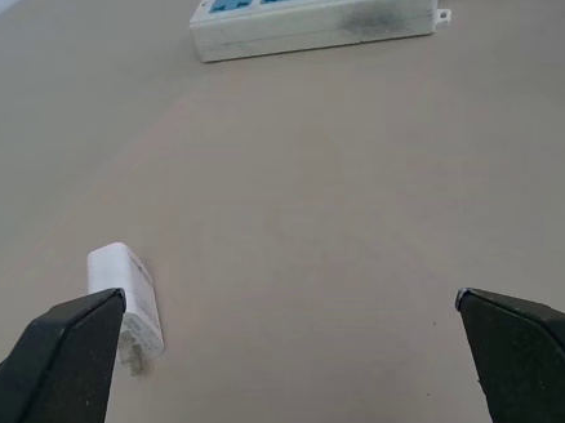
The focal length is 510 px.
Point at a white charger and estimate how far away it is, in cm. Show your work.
Position in the image: (114, 266)
Edges: (103, 248), (152, 356)
Size in the image = √((152 − 103)² + (356 − 248)²) = 119 px
Actual size ≈ 5.5 cm
Distance = focal length × actual size / size in the image = 510 × 5.5 / 119 = 23.6 cm
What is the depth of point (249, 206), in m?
0.276
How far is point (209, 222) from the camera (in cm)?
27.8
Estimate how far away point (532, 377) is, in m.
0.078
